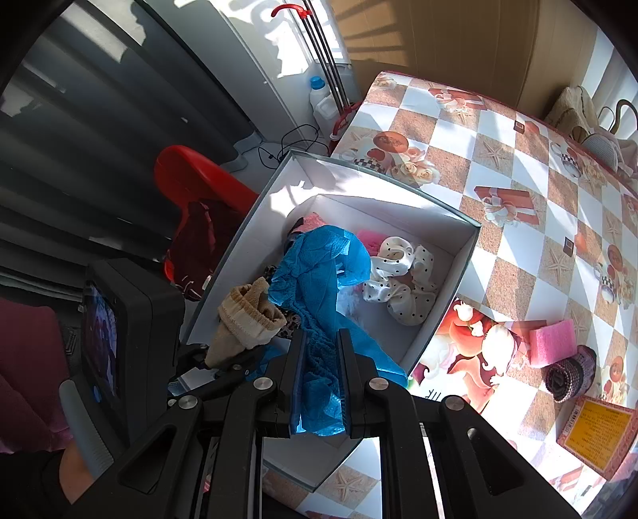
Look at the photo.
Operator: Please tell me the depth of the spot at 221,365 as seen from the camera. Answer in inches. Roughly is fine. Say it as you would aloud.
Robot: Seven inches.
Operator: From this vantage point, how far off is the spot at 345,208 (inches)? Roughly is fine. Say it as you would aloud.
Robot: Twelve inches.
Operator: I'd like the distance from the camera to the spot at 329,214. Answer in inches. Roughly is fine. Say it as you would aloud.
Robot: Twelve inches.
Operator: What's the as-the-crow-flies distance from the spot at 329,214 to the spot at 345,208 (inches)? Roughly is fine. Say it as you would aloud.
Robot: One inch.
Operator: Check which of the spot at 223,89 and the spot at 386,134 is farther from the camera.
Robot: The spot at 223,89.
